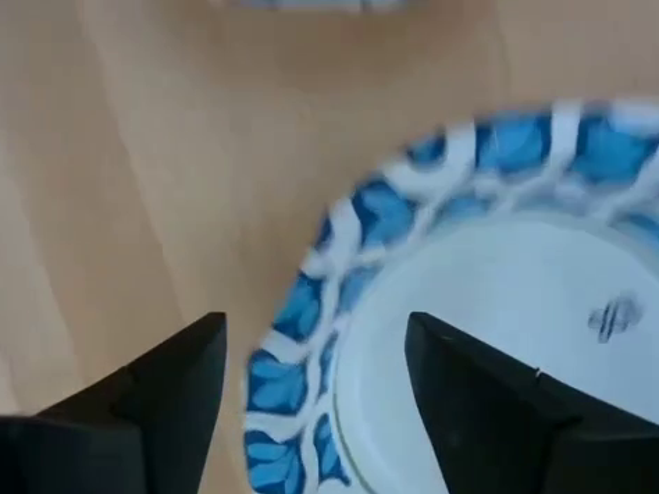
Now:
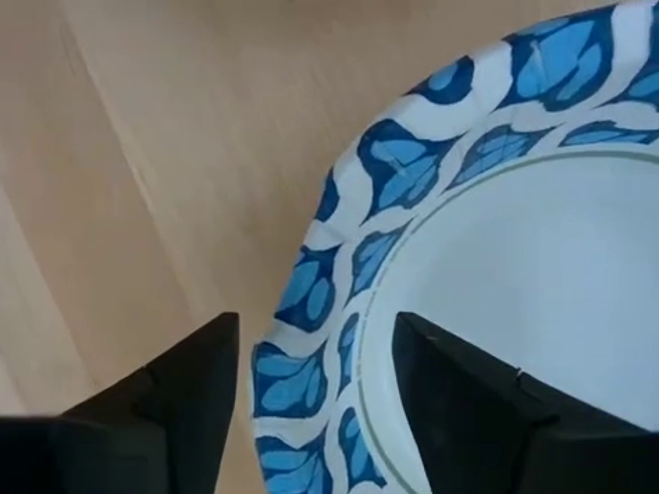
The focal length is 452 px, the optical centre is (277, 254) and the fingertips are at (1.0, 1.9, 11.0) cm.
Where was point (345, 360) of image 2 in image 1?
[325, 372]
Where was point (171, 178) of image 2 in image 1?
[175, 199]
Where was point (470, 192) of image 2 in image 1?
[441, 241]
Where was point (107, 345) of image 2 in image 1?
[102, 348]
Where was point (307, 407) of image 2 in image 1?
[291, 407]
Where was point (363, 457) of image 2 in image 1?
[333, 457]
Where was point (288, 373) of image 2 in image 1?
[277, 376]
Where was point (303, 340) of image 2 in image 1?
[293, 350]
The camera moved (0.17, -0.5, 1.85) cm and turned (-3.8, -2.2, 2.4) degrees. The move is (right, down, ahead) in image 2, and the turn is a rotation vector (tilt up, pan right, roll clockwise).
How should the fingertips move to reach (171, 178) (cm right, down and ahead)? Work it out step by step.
In image 1: (175, 199)
Lens distortion: small
With the camera's turn undone = (175, 199) rotated by (3.8, 2.2, -2.4) degrees = (189, 173)
Parallax in x = 189 − 171 = 18 px
Pixels from centre = 189 − 277 = -88 px
Depth = (focal length × move right − pixels from centre × move ahead) / parallax = (452 × 0.17 − (-88) × 1.85) / 18 = (76.84 − (-162.8)) / 18 = 239.64 / 18 = 13.3 cm
Right of the camera = (x − centre x) × depth / focal length = (171 − 277) × 13.3 / 452 = -3.1 cm
Down from the camera = (y − centre y) × depth / focal length = (178 − 254) × 13.3 / 452 = -2.2 cm
Offset = (right, down, depth) − fingertips = (-3.1, -2.2, 13.3) − (1.0, 1.9, 11.0) = (-4.1, -4.1, 2.3) cm
Between the fingers? no
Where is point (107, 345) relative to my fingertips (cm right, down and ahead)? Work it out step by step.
In image 1: (102, 348)
Lens distortion: small
With the camera's turn undone = (102, 348) rotated by (3.8, 2.2, -2.4) degrees = (127, 323)
Parallax in y = 323 − 345 = -22 px
Pixels from centre = 323 − 254 = 69 px
Depth = (focal length × move down − pixels from centre × move ahead) / parallax = (452 × (-0.5) − 69 × 1.85) / (-22) = (-226 − 127.65) / (-22) = -353.65 / (-22) = 16.1 cm
Right of the camera = (x − centre x) × depth / focal length = (107 − 277) × 16.1 / 452 = -6.1 cm
Down from the camera = (y − centre y) × depth / focal length = (345 − 254) × 16.1 / 452 = 3.2 cm
Offset = (right, down, depth) − fingertips = (-6.1, 3.2, 16.1) − (1.0, 1.9, 11.0) = (-7.1, 1.3, 5.1) cm
Between the fingers? no
